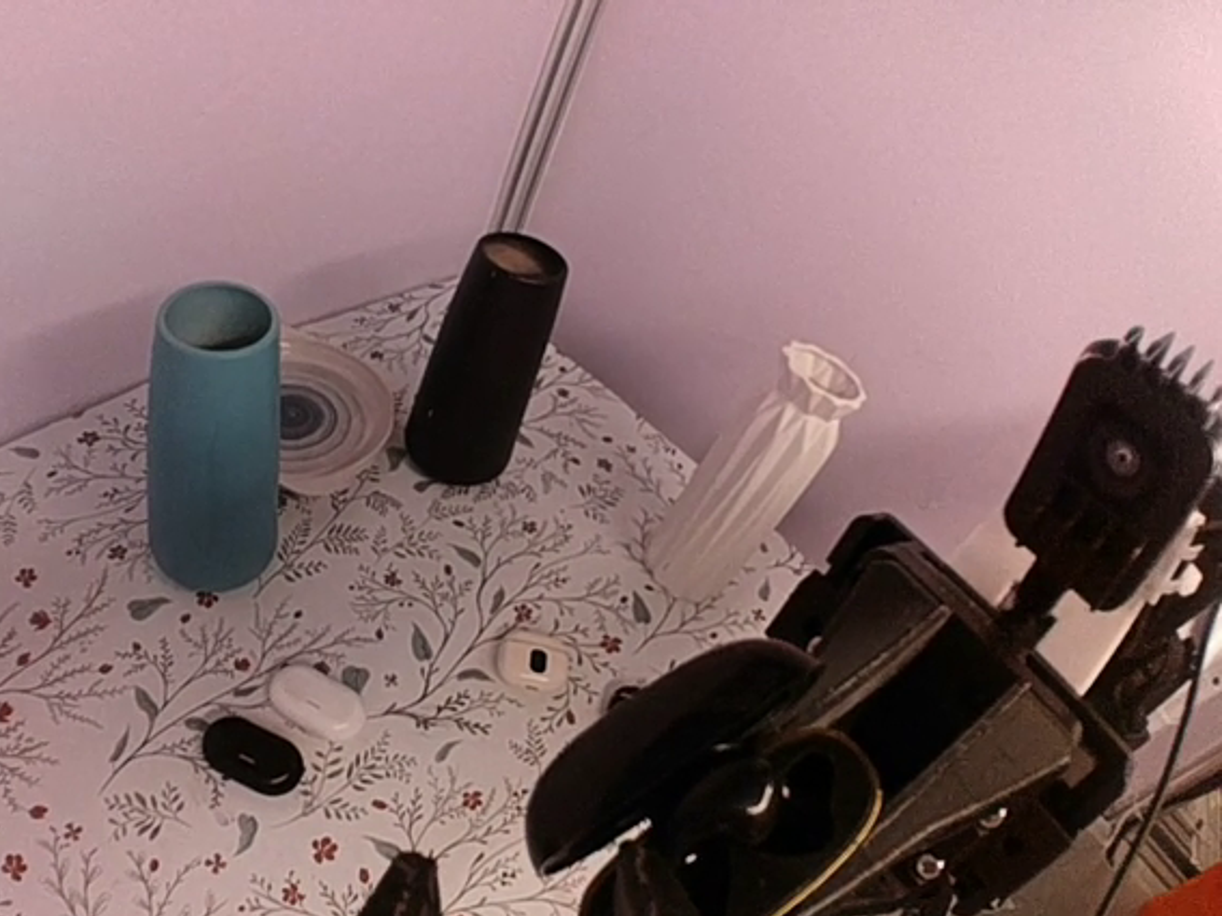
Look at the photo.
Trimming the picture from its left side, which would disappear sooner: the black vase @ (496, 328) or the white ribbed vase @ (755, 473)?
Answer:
The black vase
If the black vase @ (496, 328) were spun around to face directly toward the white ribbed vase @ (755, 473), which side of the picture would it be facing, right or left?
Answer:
Right
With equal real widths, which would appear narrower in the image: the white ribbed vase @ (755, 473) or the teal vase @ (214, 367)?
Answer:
The white ribbed vase
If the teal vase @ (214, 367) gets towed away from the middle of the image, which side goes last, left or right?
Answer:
Right
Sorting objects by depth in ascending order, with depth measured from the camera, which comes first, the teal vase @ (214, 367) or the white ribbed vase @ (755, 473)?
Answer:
The teal vase
